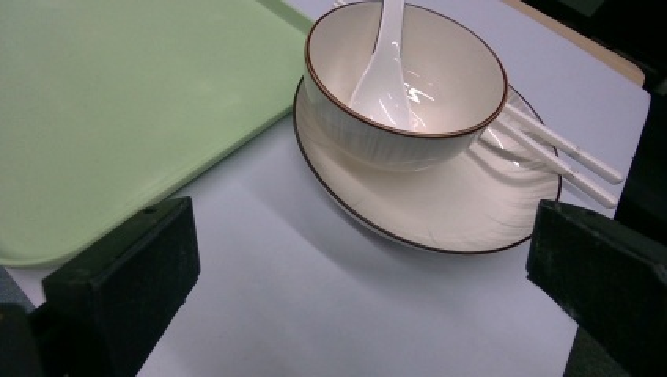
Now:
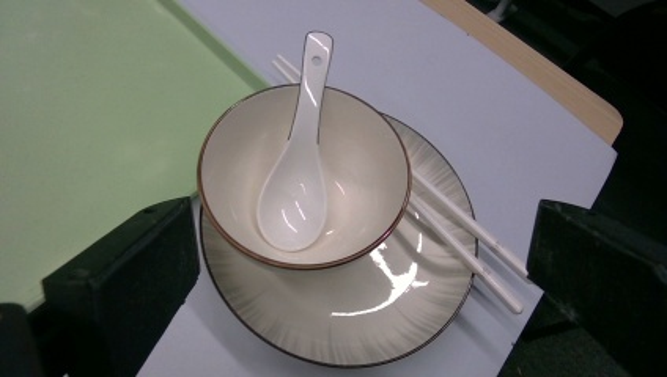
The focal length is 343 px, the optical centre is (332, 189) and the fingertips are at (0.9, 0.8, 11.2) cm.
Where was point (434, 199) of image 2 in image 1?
[514, 117]
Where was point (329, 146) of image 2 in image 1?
[412, 61]
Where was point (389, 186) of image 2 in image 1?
[477, 95]
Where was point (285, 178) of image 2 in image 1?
[372, 88]
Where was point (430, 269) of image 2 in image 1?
[510, 183]
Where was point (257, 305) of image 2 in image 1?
[359, 206]
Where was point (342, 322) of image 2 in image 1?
[438, 225]
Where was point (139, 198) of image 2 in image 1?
[218, 124]
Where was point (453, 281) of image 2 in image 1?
[537, 188]
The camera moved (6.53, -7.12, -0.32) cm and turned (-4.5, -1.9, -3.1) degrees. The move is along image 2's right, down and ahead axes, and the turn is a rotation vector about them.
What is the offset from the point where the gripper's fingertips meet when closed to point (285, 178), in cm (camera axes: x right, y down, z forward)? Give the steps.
Match in image 1: (372, 88)
Lens distortion: small
Corrected for the turn = (372, 88) rotated by (4.5, 1.9, 3.1) degrees = (391, 60)
Shift in y = 60 − 178 = -118 px
Pixels from centre = 60 − 189 = -129 px
Depth = (focal length × move down − pixels from centre × move ahead) / shift = (343 × (-7.12) − (-129) × (-0.32)) / (-118) = (-2442.16 − 41.28) / (-118) = -2483.44 / (-118) = 21.0 cm
Right of the camera = (x − centre x) × depth / focal length = (285 − 332) × 21.0 / 343 = -2.9 cm
Down from the camera = (y − centre y) × depth / focal length = (178 − 189) × 21.0 / 343 = -0.7 cm
From the fingertips = (right, down, depth) − fingertips = (-2.9, -0.7, 21.0) − (0.9, 0.8, 11.2) = (-3.8, -1.5, 9.8) cm
Would closing now pinch that exact spot? no
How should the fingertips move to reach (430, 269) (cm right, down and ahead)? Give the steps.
Match in image 1: (510, 183)
Lens distortion: small
Corrected for the turn = (510, 183) rotated by (4.5, 1.9, 3.1) degrees = (526, 166)
Shift in y = 166 − 269 = -103 px
Pixels from centre = 166 − 189 = -23 px
Depth = (focal length × move down − pixels from centre × move ahead) / shift = (343 × (-7.12) − (-23) × (-0.32)) / (-103) = (-2442.16 − 7.36) / (-103) = -2449.52 / (-103) = 23.8 cm
Right of the camera = (x − centre x) × depth / focal length = (430 − 332) × 23.8 / 343 = 6.8 cm
Down from the camera = (y − centre y) × depth / focal length = (269 − 189) × 23.8 / 343 = 5.6 cm
From the fingertips = (right, down, depth) − fingertips = (6.8, 5.6, 23.8) − (0.9, 0.8, 11.2) = (5.9, 4.8, 12.6) cm
Would closing now pinch that exact spot? no
